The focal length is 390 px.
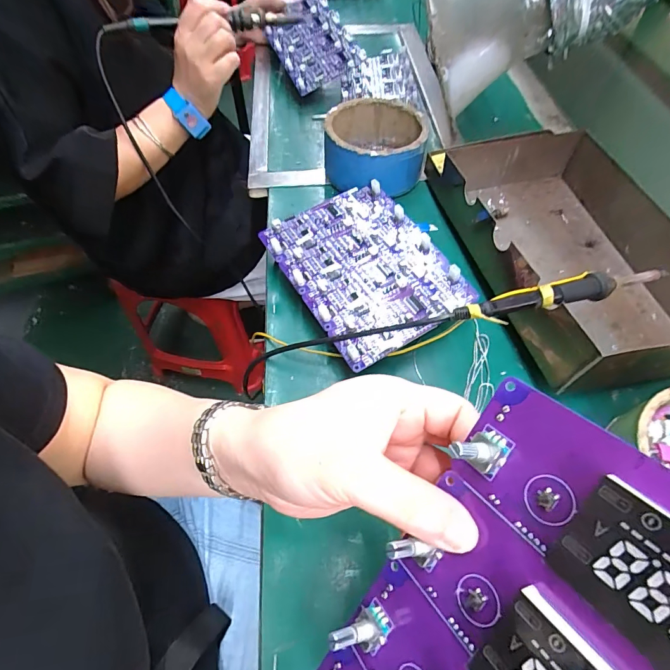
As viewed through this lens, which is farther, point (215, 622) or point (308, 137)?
point (308, 137)

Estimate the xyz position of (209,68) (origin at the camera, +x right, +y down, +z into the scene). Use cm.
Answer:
(-14.6, -31.0, 45.4)

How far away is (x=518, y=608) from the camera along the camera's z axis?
12.9cm

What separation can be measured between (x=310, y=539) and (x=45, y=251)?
1330mm

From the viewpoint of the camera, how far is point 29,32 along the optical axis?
42.3 centimetres

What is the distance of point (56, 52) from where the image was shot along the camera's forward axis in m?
0.438

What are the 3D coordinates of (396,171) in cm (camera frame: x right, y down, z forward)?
(7.0, -18.8, 44.9)

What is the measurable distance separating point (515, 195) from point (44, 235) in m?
1.311

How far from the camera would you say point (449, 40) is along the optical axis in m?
0.431

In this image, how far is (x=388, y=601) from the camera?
17.2cm

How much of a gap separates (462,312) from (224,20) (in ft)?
1.447

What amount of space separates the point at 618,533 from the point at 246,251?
66.3cm

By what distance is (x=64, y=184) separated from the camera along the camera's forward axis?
47.3 cm

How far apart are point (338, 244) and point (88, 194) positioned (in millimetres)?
346

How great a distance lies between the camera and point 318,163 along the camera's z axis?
0.526m

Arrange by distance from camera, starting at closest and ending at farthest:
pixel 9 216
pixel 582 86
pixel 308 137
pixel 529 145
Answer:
pixel 529 145 < pixel 308 137 < pixel 582 86 < pixel 9 216

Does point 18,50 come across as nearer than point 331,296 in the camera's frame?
No

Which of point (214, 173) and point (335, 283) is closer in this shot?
point (335, 283)

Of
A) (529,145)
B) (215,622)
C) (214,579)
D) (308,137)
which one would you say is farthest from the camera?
(308,137)

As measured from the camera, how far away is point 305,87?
61.4cm

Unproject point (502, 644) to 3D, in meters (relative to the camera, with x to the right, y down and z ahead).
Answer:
(0.056, 0.103, 0.130)

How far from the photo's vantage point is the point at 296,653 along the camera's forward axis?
250 millimetres

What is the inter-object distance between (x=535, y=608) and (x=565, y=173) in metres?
0.492
